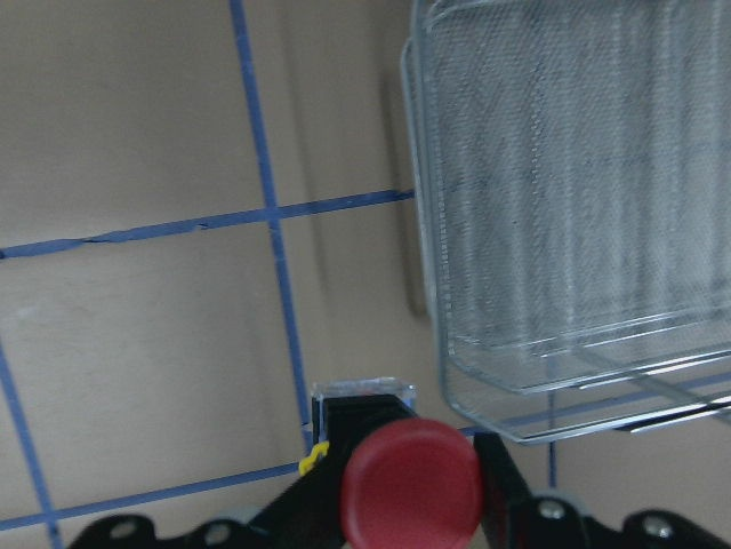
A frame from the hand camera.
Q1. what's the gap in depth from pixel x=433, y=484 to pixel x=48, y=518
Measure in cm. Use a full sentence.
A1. The additional distance from the camera to pixel x=48, y=518, beyond pixel x=433, y=484, is 34.3 centimeters.

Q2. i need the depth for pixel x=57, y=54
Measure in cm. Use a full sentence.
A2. From where the picture was taken, pixel x=57, y=54 is about 38.7 centimeters away.

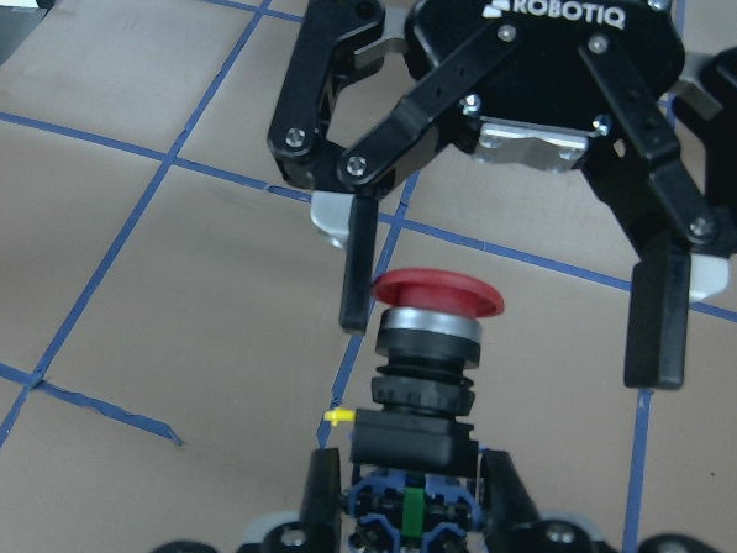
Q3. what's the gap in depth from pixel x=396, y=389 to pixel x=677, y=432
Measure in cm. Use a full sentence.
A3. The additional distance from the camera to pixel x=677, y=432, beyond pixel x=396, y=389, is 31.0 centimeters.

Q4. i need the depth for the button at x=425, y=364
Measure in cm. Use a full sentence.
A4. From where the picture was taken, the button at x=425, y=364 is about 14.6 centimeters away.

